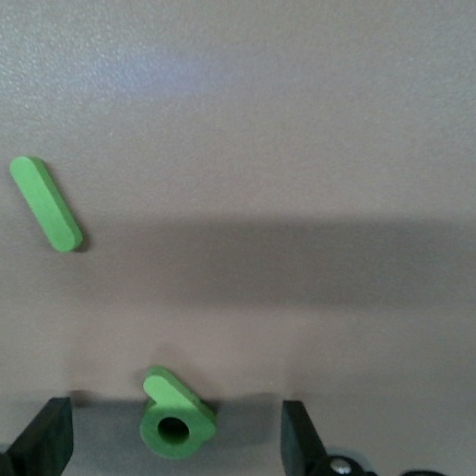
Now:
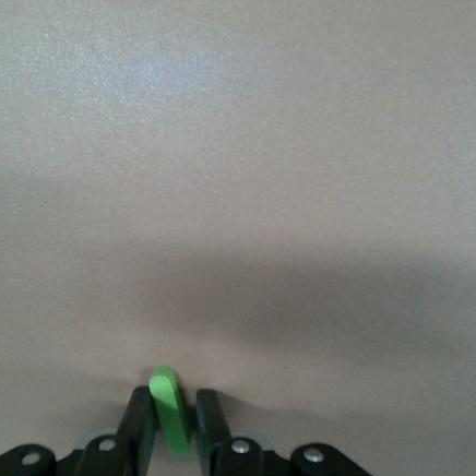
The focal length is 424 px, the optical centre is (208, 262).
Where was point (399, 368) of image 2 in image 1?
[291, 109]
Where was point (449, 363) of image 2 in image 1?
[344, 92]
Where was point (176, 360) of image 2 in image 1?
[44, 149]
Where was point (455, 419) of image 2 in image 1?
[365, 160]
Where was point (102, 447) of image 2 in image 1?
on the gripper
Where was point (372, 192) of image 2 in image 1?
out of view
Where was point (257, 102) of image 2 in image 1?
out of view
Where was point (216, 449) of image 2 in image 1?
on the gripper
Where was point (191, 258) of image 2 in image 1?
[32, 18]
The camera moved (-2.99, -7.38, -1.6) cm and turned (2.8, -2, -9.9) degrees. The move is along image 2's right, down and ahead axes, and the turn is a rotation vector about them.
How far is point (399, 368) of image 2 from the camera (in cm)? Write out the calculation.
Match in image 1: (291, 109)
Lens distortion: small
Without the rotation = (291, 109) rotated by (-2.8, 2, 9.9) degrees = (328, 148)
Shift in y = 148 - 368 = -220 px
Pixels from centre = 148 - 262 = -114 px
Depth = (focal length * move down - pixels from centre * move ahead) / shift = (424 * (-7.38) - (-114) * (-1.6)) / (-220) = (-3129.12 - 182.4) / (-220) = -3311.52 / (-220) = 15.1 cm
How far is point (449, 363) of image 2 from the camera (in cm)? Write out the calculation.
Match in image 1: (344, 92)
Lens distortion: small
Without the rotation = (344, 92) rotated by (-2.8, 2, 9.9) degrees = (383, 140)
Shift in y = 140 - 363 = -223 px
Pixels from centre = 140 - 262 = -122 px
Depth = (focal length * move down - pixels from centre * move ahead) / shift = (424 * (-7.38) - (-122) * (-1.6)) / (-223) = (-3129.12 - 195.2) / (-223) = -3324.32 / (-223) = 14.9 cm
